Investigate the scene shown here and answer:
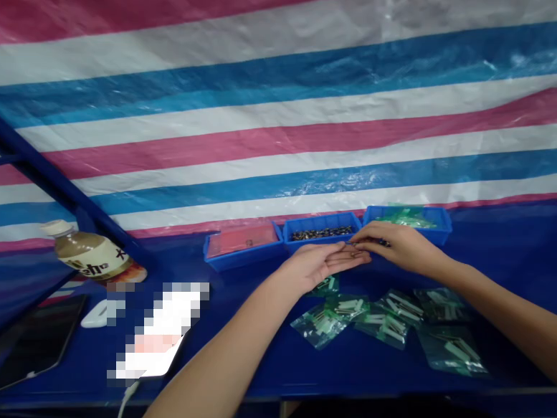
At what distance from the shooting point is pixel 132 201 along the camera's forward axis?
579 mm

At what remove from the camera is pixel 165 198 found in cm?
57.9

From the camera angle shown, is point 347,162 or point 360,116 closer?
point 360,116

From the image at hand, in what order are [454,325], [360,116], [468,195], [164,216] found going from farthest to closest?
[164,216]
[468,195]
[360,116]
[454,325]

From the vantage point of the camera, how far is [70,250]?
0.380 meters

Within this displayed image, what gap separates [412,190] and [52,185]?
2.528 ft

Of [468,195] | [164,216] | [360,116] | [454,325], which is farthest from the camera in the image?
[164,216]

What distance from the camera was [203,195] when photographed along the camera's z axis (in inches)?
22.97

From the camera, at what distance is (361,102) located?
0.399 m

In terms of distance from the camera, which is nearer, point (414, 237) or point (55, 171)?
point (414, 237)

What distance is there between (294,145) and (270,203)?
19.0 cm

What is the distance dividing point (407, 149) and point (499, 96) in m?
0.161

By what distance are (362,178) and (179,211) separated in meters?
0.464

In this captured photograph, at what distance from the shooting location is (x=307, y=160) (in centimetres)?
52.5

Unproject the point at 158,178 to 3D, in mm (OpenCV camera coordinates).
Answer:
(-260, -86, 540)

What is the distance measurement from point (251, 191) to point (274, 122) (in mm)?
210

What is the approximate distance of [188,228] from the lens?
0.599 m

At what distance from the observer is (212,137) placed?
0.494 metres

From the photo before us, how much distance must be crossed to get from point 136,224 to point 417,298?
651 mm

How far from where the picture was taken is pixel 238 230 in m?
0.468

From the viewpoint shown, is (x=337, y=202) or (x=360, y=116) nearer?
(x=360, y=116)

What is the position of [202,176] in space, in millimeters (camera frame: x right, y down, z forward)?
(-168, -96, 546)

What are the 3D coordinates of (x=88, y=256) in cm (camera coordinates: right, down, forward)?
(-29.8, 10.2, 38.7)
